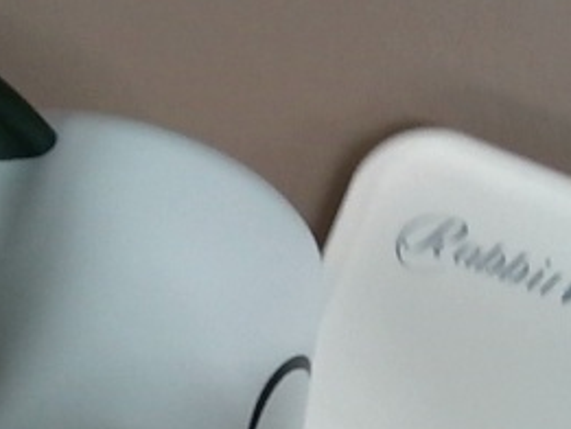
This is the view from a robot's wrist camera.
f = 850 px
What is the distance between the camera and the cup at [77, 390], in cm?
approx. 11.8cm
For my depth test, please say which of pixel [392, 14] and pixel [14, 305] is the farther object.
pixel [392, 14]
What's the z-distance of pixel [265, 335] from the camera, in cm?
approx. 14.7cm
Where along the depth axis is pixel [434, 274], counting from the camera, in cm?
approx. 36.5cm
